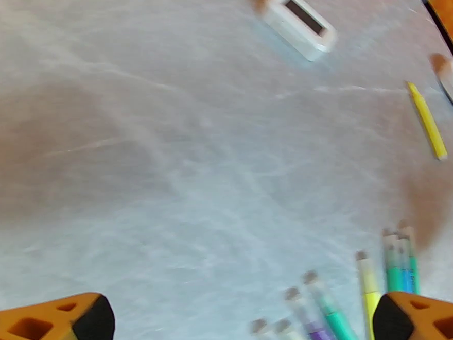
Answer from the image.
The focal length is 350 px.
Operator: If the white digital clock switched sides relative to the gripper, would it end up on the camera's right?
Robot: No.
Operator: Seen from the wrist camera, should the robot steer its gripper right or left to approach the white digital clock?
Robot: Right.
